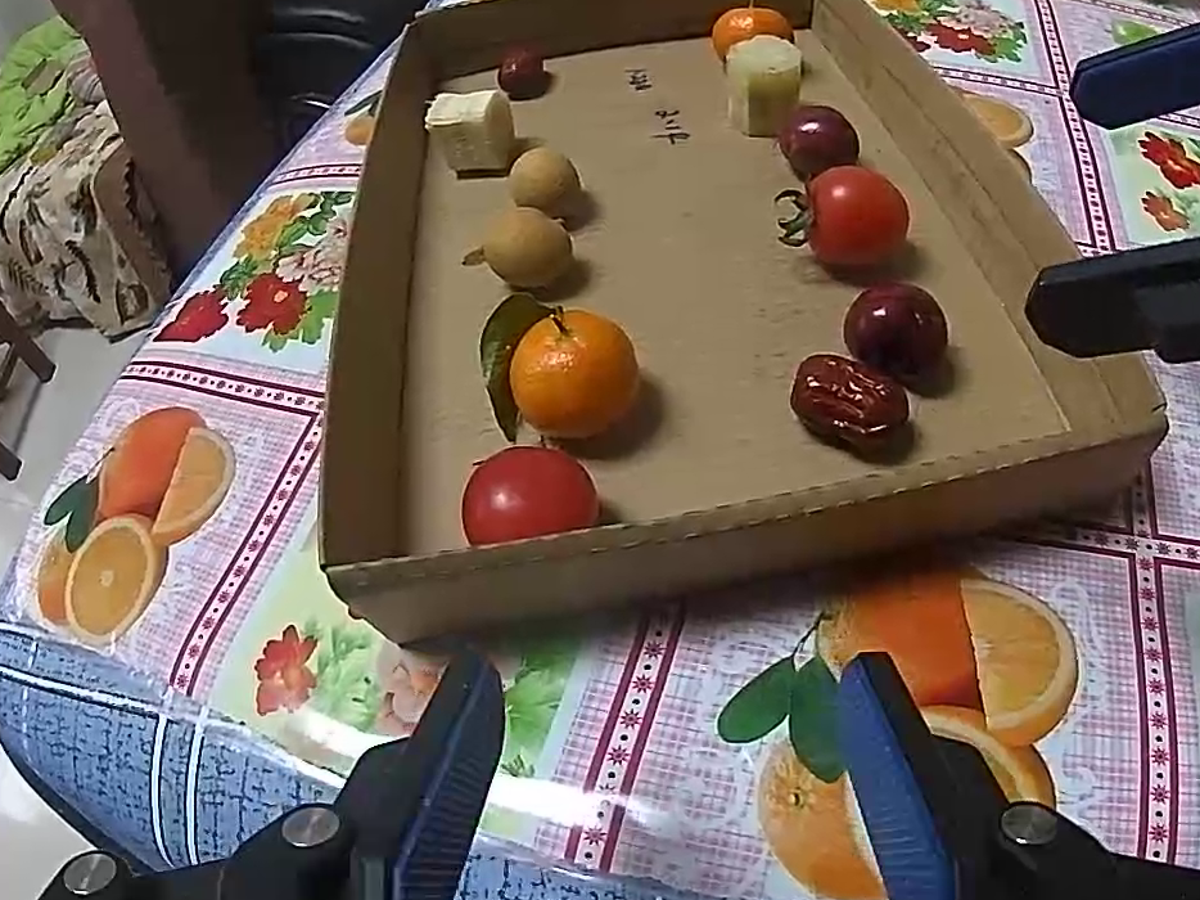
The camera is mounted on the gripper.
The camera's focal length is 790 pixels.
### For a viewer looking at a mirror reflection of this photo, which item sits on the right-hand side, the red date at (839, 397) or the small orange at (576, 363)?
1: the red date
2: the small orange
2

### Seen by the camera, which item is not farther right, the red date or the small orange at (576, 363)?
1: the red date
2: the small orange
2

